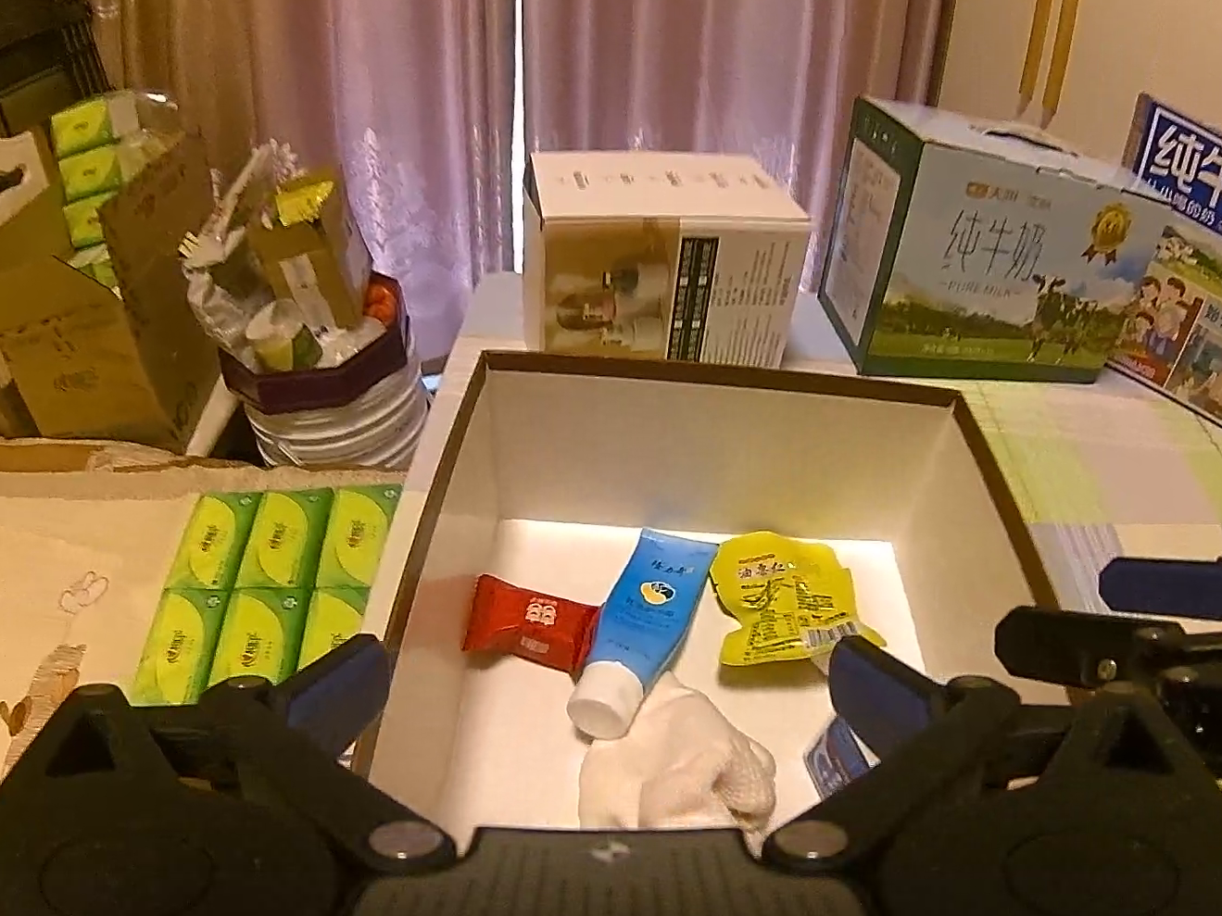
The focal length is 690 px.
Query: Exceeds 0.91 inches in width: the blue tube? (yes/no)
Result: Yes
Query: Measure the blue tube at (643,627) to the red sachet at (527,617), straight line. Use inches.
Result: Around 2.2 inches.
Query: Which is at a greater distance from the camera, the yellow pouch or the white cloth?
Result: The yellow pouch is farther.
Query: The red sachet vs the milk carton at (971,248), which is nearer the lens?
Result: The red sachet is the nearer one.
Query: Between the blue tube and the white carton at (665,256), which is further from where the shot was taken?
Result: The white carton is farther.
